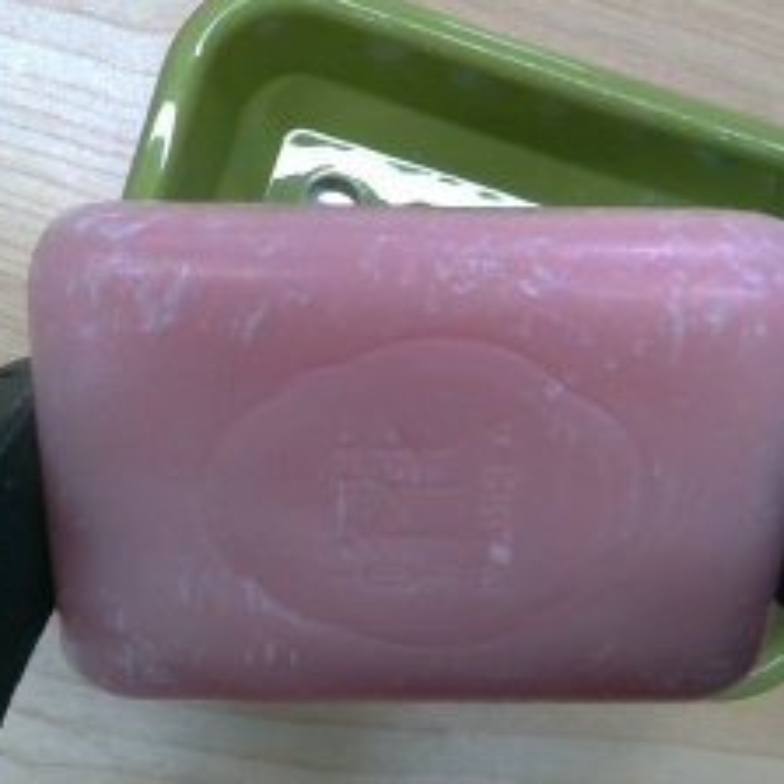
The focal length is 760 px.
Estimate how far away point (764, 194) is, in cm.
13.1
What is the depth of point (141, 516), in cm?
7.1
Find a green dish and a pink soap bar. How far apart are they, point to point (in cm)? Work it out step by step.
Green dish: at (337, 96), depth ≈ 13.8 cm
Pink soap bar: at (425, 425), depth ≈ 6.8 cm
Difference across the image ≈ 5.5 cm
Depth difference = 13.8 − 6.8 = 7.0 cm
Straight-line distance = √(difference across the image² + depth difference²) = √(5.5² + 7.0²) = 8.9 cm
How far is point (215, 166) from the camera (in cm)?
13.2
